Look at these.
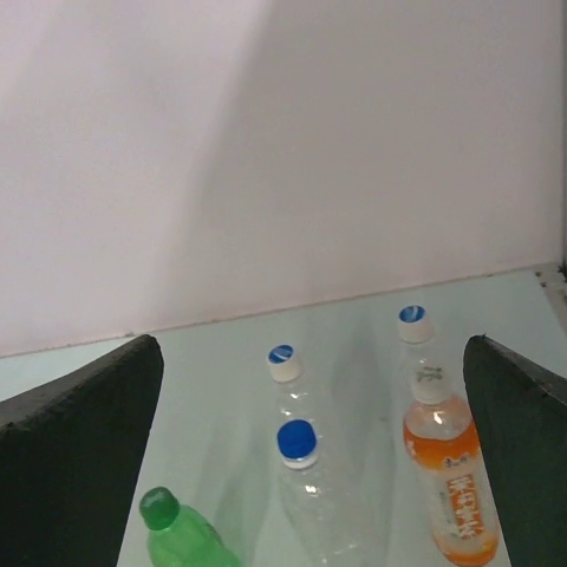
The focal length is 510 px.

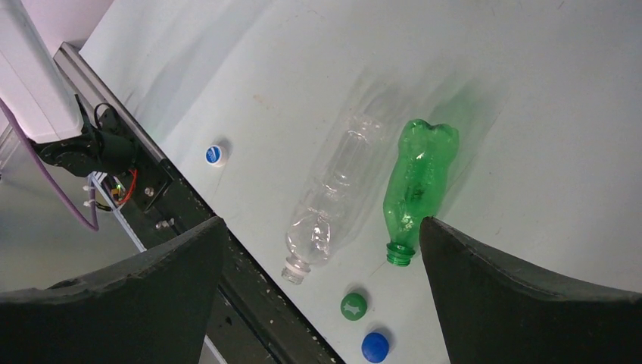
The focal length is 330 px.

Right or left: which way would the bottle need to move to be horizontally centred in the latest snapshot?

left

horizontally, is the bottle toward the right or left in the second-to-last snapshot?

left

